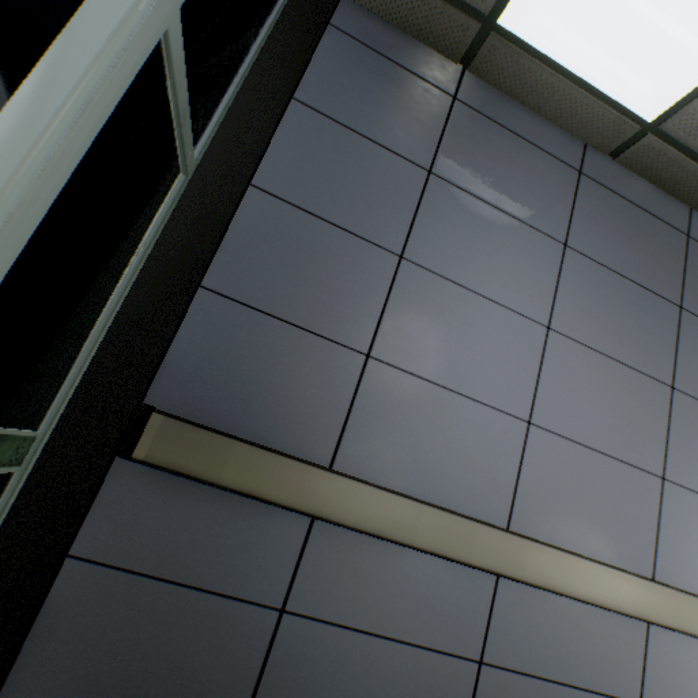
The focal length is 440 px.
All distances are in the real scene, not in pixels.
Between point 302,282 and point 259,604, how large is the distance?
1190 millimetres

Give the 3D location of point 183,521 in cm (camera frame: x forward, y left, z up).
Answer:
(150, 55, -58)

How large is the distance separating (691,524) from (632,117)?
210cm

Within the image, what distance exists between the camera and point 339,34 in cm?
211

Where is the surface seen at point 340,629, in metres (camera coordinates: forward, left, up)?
(1.55, 0.02, -1.00)

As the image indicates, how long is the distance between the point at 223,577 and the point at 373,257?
1351mm

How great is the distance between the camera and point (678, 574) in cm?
198

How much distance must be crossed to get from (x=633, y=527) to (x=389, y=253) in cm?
171

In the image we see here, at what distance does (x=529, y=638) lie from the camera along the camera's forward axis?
1722 millimetres

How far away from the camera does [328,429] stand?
5.55 ft

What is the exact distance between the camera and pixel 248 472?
5.01 ft

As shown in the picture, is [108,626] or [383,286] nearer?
[108,626]

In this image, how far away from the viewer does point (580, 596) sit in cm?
176

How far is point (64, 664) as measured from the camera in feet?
4.39

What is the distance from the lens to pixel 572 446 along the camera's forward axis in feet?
6.46

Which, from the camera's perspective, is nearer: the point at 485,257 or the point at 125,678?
the point at 125,678

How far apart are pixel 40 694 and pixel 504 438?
5.88ft

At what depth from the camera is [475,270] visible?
204 cm

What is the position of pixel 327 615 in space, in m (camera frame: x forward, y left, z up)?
(1.55, 0.07, -0.95)

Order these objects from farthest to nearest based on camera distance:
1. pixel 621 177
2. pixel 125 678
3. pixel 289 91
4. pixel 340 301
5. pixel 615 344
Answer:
1. pixel 621 177
2. pixel 615 344
3. pixel 289 91
4. pixel 340 301
5. pixel 125 678

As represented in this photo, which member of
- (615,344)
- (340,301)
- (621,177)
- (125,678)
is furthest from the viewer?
(621,177)

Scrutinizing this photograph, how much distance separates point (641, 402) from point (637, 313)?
48 centimetres

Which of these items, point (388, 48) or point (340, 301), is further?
point (388, 48)
